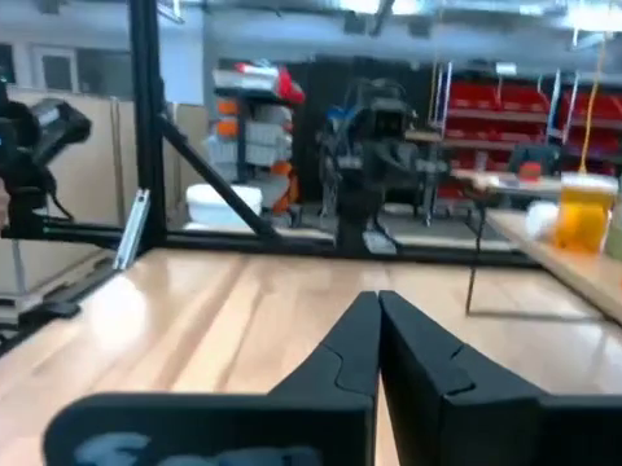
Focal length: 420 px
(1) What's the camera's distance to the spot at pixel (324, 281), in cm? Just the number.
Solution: 66.4
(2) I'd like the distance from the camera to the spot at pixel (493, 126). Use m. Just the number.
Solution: 4.174
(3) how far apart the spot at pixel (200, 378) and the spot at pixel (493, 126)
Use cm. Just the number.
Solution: 441.8
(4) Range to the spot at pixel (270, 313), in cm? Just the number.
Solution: 54.7
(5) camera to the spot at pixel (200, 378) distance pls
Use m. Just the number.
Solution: 0.411
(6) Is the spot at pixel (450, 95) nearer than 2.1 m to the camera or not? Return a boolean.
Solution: False
